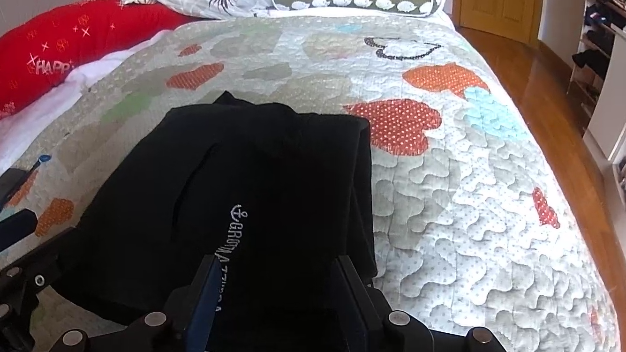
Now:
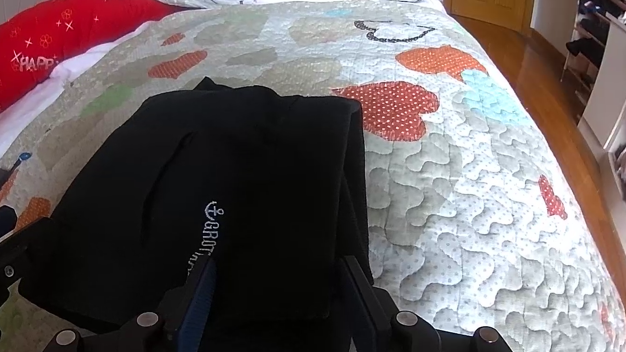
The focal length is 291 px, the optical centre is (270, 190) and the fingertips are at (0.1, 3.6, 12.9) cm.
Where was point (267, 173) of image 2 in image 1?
[288, 182]
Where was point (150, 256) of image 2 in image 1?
[182, 253]
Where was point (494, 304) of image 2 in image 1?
[486, 302]
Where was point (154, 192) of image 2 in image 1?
[185, 196]
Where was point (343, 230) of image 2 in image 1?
[352, 234]
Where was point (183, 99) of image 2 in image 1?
[206, 113]
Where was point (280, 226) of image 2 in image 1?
[299, 228]
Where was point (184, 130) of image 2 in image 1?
[209, 142]
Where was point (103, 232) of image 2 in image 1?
[137, 231]
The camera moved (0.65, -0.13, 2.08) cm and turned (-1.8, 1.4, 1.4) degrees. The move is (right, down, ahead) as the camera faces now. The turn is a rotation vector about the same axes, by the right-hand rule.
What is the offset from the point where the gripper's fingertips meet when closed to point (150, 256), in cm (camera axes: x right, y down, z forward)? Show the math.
Match in image 1: (182, 253)
Lens distortion: too large to triangulate
Depth by eye: about 13.4 cm
Right of the camera: about -6.0 cm
Down from the camera: about 3.3 cm
From the fingertips = (right, down, depth) - fingertips = (-6.0, 3.3, 13.4) - (0.1, 3.6, 12.9) = (-6.1, -0.3, 0.5) cm
Would closing now pinch that exact spot? no
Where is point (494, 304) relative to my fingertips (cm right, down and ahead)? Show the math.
Match in image 1: (486, 302)
Lens distortion: too large to triangulate
Depth by eye: about 11.0 cm
Right of the camera: about 11.8 cm
Down from the camera: about 6.0 cm
From the fingertips = (right, down, depth) - fingertips = (11.8, 6.0, 11.0) - (0.1, 3.6, 12.9) = (11.7, 2.4, -1.9) cm
Would closing now pinch that exact spot? no
